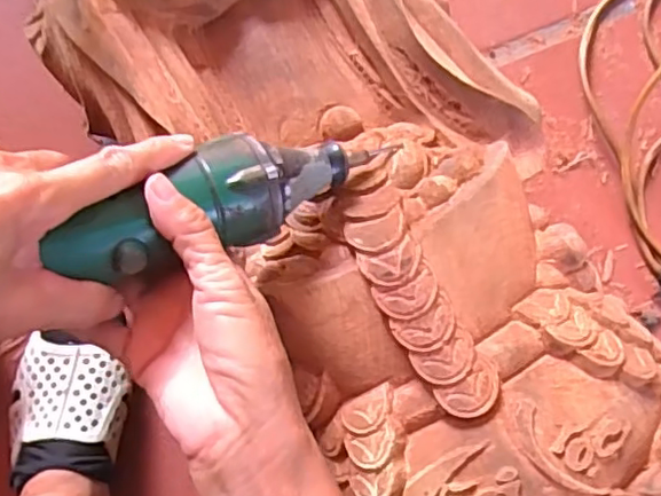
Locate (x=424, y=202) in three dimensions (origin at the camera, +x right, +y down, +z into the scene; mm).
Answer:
(54, -26, 389)

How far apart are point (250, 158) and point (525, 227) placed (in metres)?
0.169

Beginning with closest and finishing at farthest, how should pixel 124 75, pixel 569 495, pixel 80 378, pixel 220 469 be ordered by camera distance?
1. pixel 220 469
2. pixel 569 495
3. pixel 124 75
4. pixel 80 378

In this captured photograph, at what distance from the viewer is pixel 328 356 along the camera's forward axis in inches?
15.25

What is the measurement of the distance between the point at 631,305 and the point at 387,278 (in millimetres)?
308

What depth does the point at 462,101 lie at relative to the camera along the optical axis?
0.424 metres

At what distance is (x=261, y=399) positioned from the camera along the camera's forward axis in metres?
0.296

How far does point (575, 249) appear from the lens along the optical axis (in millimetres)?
398

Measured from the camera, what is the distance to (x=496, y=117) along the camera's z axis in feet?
1.395

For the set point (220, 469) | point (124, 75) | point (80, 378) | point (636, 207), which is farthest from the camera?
point (636, 207)

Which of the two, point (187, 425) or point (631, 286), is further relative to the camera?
point (631, 286)

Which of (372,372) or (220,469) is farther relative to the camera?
(372,372)

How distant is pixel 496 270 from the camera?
38.0 cm

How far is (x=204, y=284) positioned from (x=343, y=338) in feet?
0.340

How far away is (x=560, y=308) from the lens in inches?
15.27

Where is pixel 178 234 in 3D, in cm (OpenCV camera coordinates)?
(-6.7, -0.6, 30.4)

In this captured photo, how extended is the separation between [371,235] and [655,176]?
334 millimetres

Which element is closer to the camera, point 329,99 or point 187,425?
point 187,425

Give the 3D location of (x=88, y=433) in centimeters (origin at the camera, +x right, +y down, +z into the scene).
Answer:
(-17.5, 13.5, 50.0)

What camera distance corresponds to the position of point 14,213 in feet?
0.877

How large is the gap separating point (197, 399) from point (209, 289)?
50 millimetres

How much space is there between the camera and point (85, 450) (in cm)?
49.6

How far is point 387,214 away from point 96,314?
15.8cm
